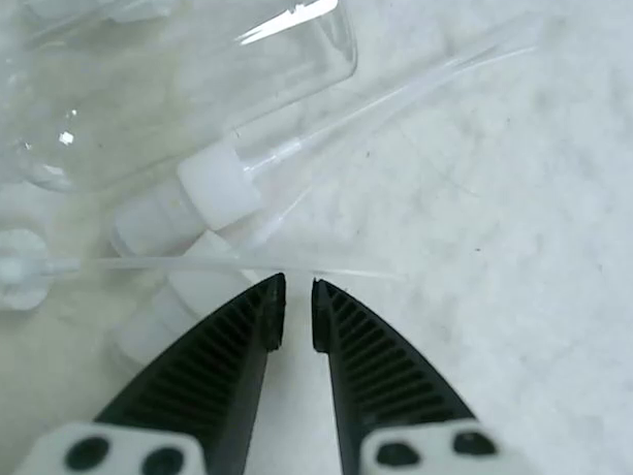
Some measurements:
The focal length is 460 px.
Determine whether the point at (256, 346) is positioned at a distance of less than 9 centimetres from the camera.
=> no
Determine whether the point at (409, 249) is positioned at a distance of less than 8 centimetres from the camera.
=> no
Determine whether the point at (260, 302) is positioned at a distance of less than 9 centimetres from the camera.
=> no
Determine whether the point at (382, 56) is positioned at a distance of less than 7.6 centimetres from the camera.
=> no
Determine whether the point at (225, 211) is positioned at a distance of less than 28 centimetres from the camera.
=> yes
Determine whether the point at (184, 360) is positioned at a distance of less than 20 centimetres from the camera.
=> yes
